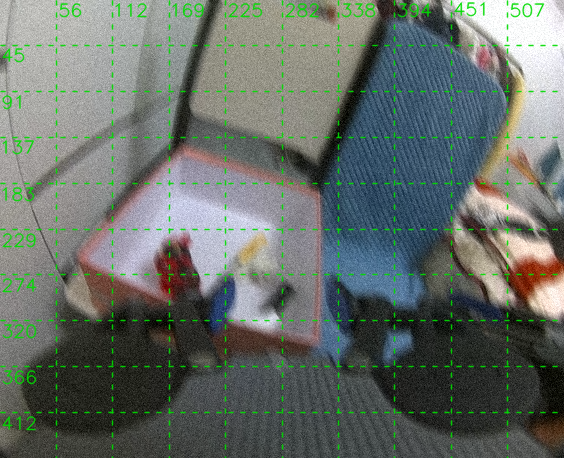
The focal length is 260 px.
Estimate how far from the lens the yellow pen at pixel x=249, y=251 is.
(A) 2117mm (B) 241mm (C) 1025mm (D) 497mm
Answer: D
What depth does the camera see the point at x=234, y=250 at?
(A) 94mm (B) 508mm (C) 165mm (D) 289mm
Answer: B
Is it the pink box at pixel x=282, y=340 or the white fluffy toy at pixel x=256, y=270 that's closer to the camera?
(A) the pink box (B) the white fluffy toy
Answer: A
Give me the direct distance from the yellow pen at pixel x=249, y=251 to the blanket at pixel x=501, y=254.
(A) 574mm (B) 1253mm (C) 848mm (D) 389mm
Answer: A
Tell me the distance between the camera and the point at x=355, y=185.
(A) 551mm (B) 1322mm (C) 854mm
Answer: A
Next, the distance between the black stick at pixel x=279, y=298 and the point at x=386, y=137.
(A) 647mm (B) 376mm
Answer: B
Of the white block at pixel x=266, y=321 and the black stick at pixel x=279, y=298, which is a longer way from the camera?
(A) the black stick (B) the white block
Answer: A
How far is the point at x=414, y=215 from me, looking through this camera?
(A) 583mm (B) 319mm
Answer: A
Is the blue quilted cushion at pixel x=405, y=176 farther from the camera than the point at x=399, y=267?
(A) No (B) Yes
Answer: A
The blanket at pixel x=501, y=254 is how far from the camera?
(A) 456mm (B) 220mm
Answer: A
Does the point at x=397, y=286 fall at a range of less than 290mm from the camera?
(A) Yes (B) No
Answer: B
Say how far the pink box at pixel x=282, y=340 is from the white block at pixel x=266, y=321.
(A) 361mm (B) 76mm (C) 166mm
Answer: B
